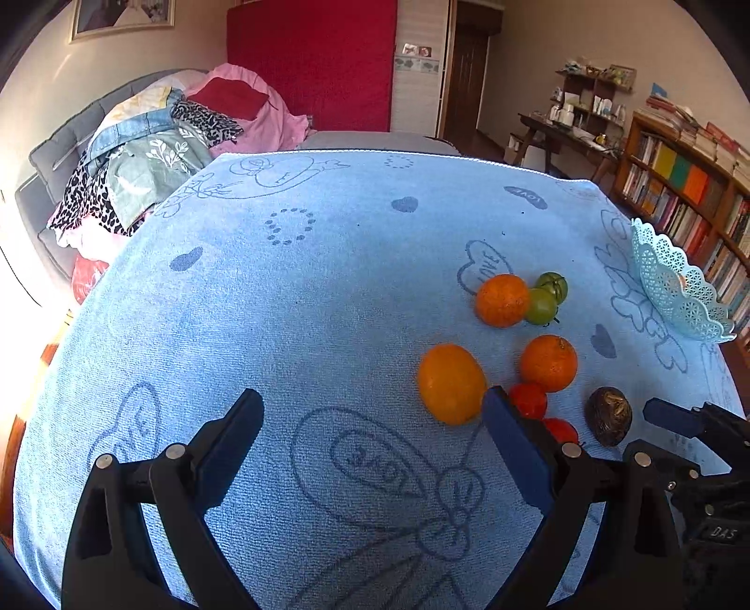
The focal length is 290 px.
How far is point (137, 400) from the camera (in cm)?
13.0
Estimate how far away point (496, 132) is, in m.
3.508
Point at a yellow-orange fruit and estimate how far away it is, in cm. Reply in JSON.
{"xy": [451, 383], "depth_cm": 13.5}
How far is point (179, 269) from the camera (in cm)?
21.4
